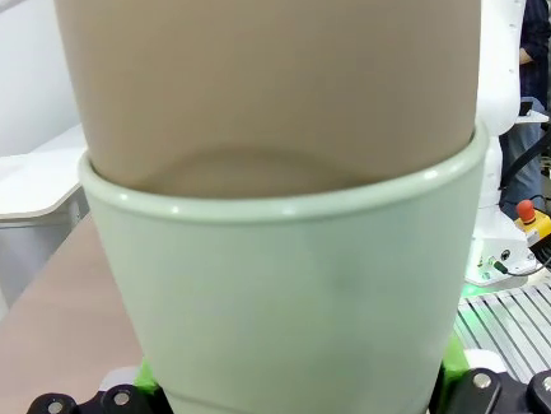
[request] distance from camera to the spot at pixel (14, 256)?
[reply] 81.7 inches
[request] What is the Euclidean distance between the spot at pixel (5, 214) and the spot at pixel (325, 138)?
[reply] 45.7 inches
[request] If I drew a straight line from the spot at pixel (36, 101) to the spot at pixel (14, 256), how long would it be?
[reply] 33.6 inches
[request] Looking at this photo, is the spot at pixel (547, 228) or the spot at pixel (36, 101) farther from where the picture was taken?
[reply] The spot at pixel (36, 101)
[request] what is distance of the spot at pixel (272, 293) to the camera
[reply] 2.7 inches
